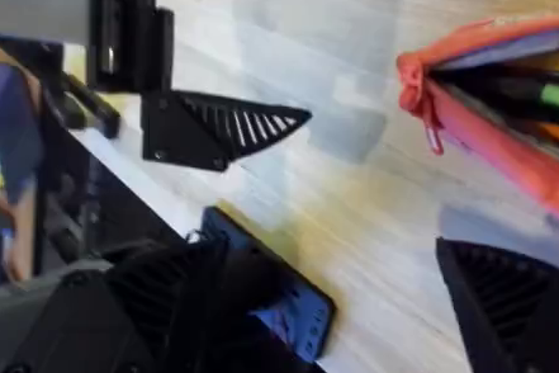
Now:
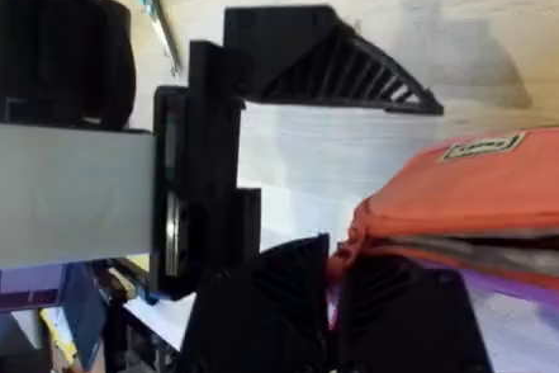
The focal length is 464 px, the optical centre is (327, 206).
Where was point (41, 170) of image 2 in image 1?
out of view
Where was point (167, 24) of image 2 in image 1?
out of view
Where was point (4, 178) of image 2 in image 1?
out of view
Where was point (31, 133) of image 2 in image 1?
out of view
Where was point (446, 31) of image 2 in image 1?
out of view
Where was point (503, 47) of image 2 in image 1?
out of view
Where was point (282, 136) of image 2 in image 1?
out of view
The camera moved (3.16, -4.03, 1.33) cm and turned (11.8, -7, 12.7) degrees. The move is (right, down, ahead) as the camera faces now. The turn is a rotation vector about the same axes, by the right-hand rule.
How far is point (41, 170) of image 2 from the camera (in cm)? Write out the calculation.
Same point in image 1: out of view, so can't triangulate
Depth: about 18.5 cm
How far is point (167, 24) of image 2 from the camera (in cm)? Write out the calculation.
Same point in image 1: out of view, so can't triangulate
Depth: about 55.5 cm
